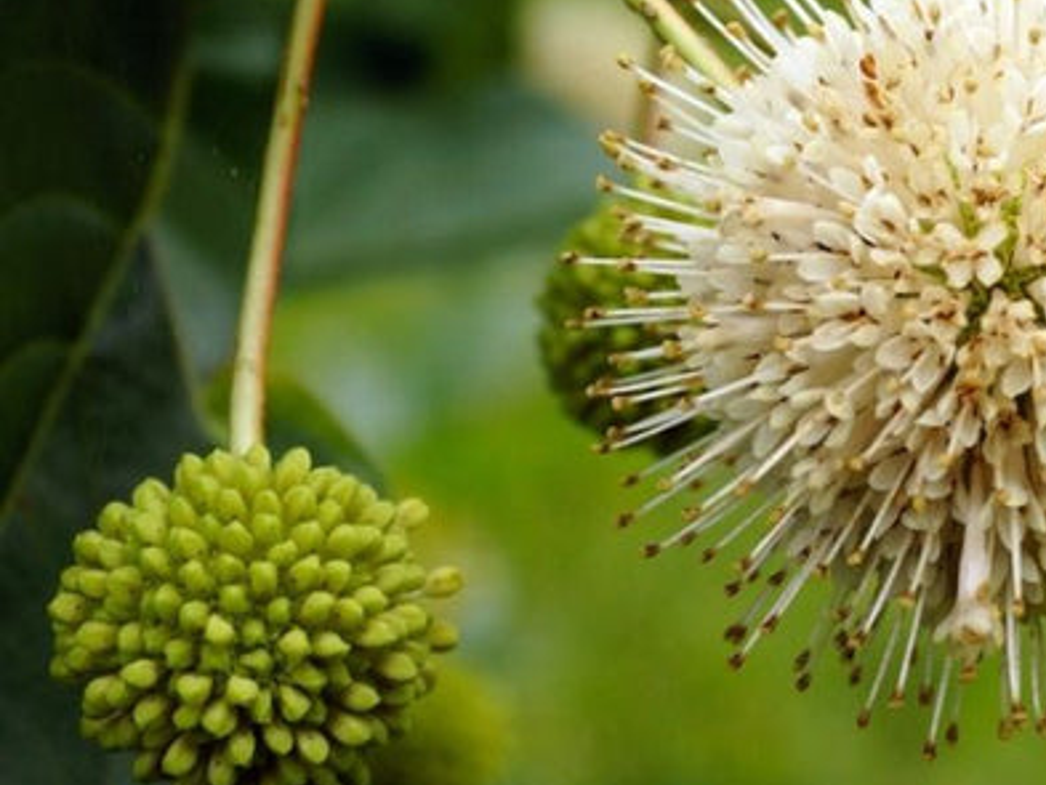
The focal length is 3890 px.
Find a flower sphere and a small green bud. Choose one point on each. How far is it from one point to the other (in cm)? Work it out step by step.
Flower sphere: pixel (1012, 304), depth ≈ 15.2 cm
Small green bud: pixel (248, 629), depth ≈ 15.0 cm
Difference in the image plane ≈ 3.2 cm
Depth difference = 15.2 - 15.0 = 0.2 cm
Straight-line distance = √(difference in the image plane² + depth difference²) = √(3.2² + 0.2²) = 3.2 cm
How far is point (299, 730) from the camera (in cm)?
15.0
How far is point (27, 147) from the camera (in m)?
0.17
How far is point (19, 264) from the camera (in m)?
0.17
